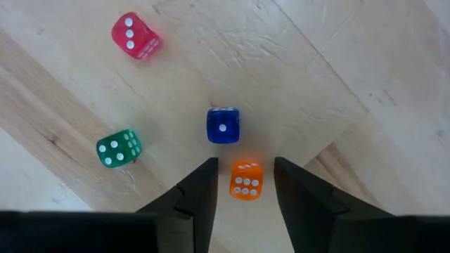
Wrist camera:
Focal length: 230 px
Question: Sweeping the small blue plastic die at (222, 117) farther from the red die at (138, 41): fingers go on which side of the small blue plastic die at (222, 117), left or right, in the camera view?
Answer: left

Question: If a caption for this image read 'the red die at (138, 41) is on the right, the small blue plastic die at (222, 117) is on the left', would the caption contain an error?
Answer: yes

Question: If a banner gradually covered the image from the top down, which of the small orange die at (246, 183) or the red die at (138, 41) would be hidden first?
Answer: the red die

